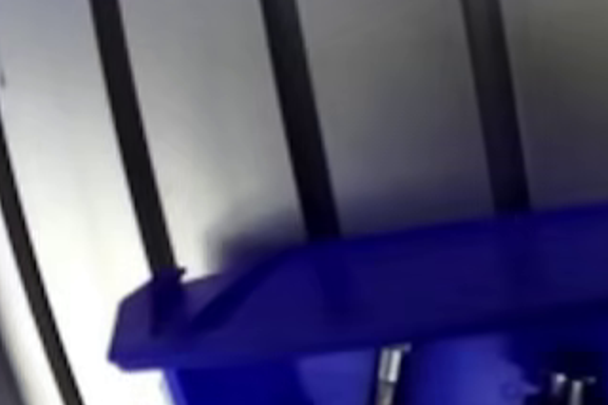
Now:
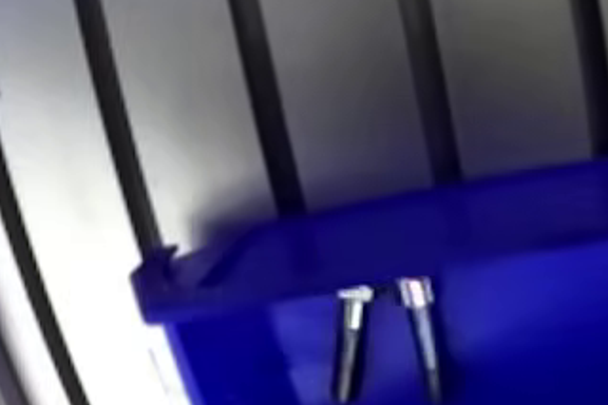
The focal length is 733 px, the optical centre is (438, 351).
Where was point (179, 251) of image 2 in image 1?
[189, 274]
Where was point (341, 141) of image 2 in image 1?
[385, 155]
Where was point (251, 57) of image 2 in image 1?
[284, 50]
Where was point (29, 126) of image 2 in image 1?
[34, 120]
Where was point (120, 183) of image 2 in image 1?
[131, 190]
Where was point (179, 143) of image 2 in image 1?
[197, 147]
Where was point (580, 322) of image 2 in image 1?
out of view
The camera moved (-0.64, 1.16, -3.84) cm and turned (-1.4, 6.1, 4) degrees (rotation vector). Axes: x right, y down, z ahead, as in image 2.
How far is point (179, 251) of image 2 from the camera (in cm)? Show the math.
Match in image 1: (189, 274)
Lens distortion: too large to triangulate
Depth ≈ 22.7 cm
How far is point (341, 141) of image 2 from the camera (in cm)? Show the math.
Match in image 1: (385, 155)
Lens distortion: too large to triangulate
Depth ≈ 21.4 cm
